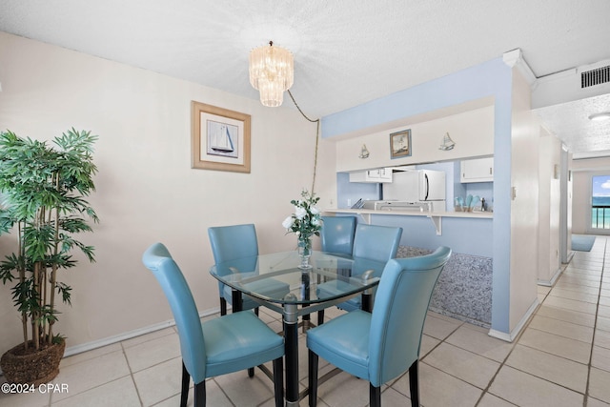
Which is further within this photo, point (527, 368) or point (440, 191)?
point (440, 191)

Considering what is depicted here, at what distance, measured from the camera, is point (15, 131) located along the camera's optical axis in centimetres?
193

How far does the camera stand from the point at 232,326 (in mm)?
1556

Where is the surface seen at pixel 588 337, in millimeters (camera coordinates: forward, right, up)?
(2324, 2462, -1167)

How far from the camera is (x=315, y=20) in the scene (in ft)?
5.82

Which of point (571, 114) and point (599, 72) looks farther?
point (571, 114)

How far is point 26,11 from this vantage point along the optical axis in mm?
1693

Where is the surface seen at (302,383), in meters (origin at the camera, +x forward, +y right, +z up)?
(1.78, -0.02, -1.20)

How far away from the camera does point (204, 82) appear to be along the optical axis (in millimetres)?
2719

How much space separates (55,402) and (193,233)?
1.48 meters

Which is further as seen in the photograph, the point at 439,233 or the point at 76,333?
the point at 439,233

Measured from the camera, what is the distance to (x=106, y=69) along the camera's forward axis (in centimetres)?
226

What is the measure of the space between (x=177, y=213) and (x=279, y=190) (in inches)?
49.3

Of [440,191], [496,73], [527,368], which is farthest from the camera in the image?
[440,191]

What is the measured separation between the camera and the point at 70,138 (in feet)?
6.04

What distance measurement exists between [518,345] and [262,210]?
2.74 metres

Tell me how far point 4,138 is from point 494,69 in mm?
3547

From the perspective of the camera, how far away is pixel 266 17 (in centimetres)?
174

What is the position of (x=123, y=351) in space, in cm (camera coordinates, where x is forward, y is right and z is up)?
(219, -149, -121)

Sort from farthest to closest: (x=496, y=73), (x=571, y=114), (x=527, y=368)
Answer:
(x=571, y=114) > (x=496, y=73) > (x=527, y=368)

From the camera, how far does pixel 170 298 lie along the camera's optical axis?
124 cm

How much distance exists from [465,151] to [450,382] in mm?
2076

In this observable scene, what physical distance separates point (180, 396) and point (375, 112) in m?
3.21
